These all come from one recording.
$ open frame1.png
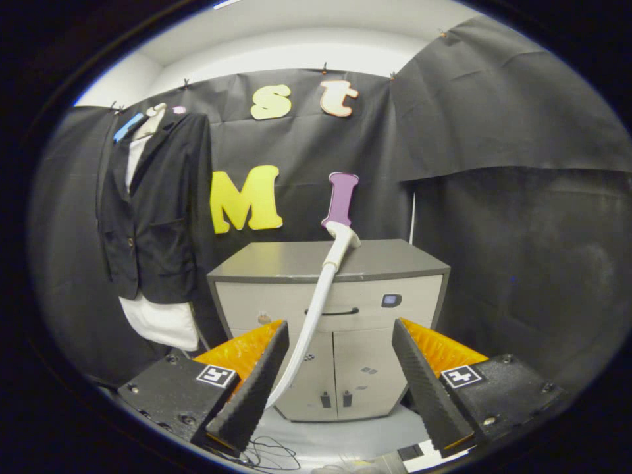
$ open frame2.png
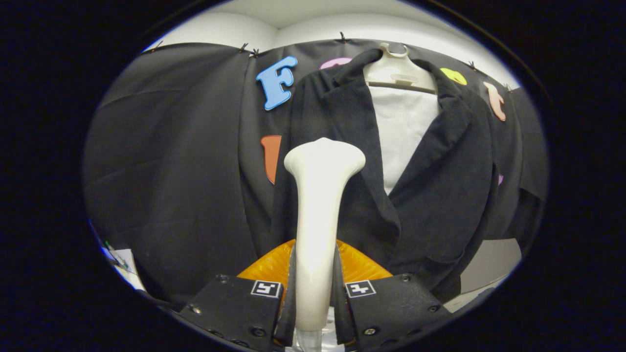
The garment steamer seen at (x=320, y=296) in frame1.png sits 34.8 centimetres from the camera.
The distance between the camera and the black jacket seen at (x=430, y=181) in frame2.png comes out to 18.8 centimetres.
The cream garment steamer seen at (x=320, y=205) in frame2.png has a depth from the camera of 12.6 centimetres.
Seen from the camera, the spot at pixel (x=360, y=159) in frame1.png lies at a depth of 91.6 centimetres.
